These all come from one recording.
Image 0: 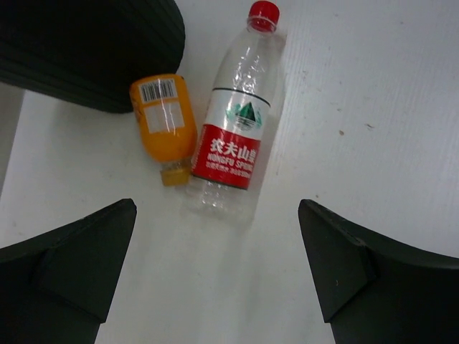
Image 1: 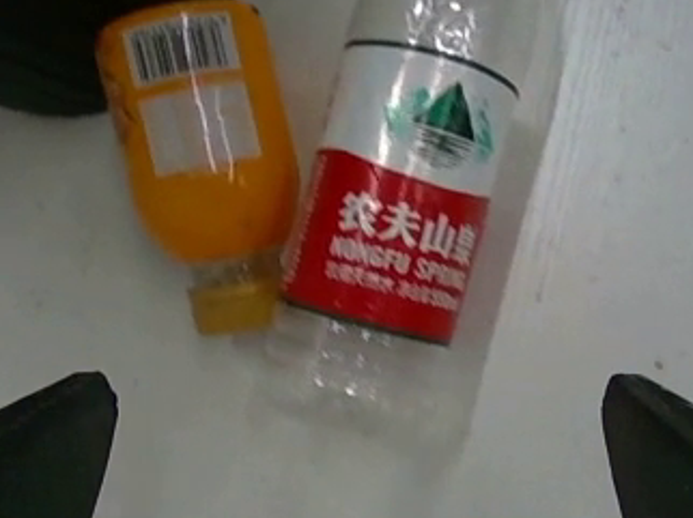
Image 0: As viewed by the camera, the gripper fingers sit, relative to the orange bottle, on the right.
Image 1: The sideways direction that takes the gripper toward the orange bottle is left.
